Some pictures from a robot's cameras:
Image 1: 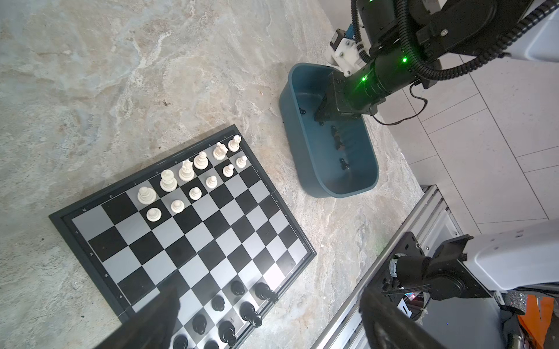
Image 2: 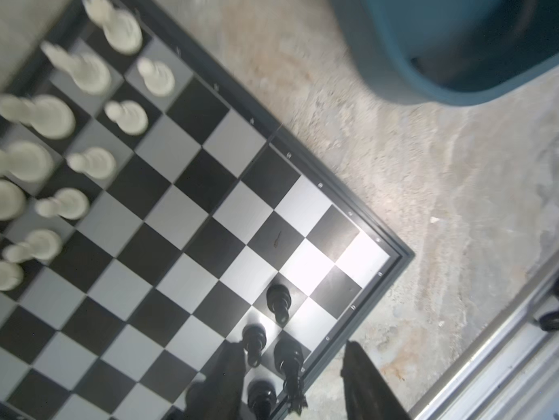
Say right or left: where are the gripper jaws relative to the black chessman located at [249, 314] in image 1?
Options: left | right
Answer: right
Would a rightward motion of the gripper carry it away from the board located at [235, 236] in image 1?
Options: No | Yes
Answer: Yes
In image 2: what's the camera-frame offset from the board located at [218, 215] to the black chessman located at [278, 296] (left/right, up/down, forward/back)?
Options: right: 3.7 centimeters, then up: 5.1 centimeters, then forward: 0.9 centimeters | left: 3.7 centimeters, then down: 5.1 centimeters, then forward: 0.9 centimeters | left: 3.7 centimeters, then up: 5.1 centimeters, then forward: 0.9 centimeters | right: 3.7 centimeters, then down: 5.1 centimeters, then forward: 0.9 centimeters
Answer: right: 3.7 centimeters, then down: 5.1 centimeters, then forward: 0.9 centimeters
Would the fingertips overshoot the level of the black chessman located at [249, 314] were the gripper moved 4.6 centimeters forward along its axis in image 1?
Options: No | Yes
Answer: No
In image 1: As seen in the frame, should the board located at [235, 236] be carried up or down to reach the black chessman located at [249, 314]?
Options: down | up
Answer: down
